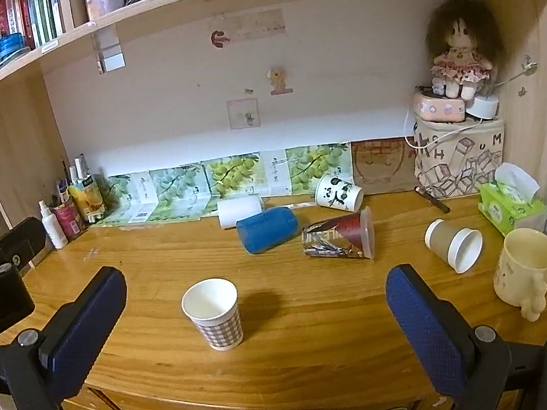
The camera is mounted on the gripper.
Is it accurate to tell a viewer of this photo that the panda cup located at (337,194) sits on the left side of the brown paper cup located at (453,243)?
yes
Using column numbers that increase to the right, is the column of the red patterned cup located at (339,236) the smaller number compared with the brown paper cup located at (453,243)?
yes
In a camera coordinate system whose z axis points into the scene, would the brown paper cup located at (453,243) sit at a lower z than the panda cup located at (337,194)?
yes
